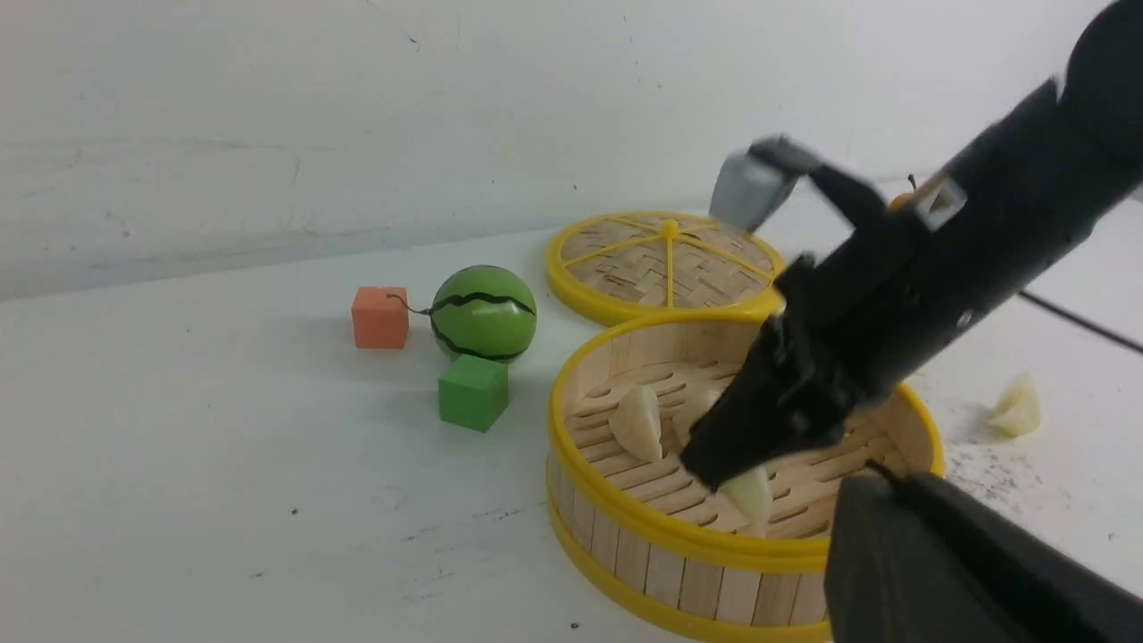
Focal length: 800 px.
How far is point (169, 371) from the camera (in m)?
0.566
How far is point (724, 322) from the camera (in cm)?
55.1
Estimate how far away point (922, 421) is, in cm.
45.6
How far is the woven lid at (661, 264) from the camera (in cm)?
71.4
